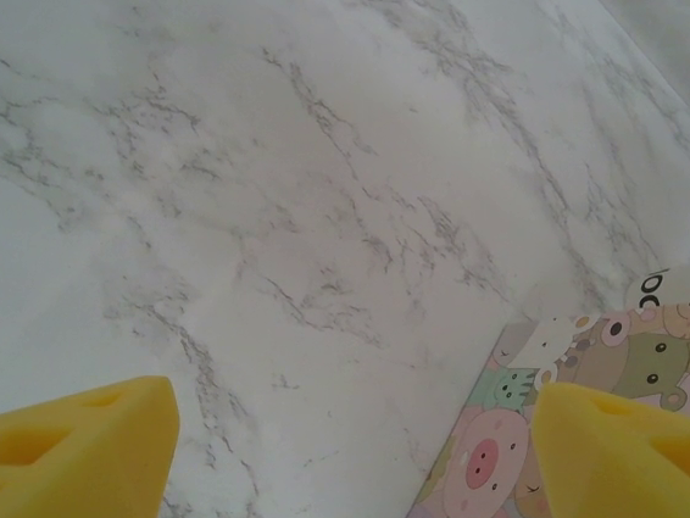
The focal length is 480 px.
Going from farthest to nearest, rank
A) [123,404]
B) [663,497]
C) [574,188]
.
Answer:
[574,188], [123,404], [663,497]

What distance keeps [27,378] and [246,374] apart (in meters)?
0.100

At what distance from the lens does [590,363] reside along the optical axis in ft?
0.817

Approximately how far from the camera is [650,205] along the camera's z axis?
0.440 meters

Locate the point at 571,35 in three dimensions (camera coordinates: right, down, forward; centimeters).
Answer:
(21.3, -21.0, 44.1)

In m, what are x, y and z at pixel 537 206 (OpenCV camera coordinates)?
(0.153, -0.042, 0.375)

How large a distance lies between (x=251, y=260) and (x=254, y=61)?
0.126 metres

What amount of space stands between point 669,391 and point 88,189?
289 millimetres

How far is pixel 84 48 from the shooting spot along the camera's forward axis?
253 millimetres

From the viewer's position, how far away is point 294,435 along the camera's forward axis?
0.852ft

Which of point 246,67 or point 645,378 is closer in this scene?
point 645,378

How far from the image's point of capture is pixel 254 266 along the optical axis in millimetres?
269

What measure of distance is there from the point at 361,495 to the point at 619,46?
0.486 metres

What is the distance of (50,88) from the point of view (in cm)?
24.2

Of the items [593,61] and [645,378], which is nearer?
[645,378]

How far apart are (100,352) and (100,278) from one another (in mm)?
36

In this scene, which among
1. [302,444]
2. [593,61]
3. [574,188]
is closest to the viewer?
[302,444]

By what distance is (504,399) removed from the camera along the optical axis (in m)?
0.283

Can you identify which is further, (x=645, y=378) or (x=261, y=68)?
(x=261, y=68)

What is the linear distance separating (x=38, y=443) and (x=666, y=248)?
50.7 centimetres

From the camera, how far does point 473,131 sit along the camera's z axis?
36.2 cm

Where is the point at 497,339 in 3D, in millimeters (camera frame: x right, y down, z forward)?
(107, 56, 332)

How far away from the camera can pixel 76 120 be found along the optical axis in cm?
24.4
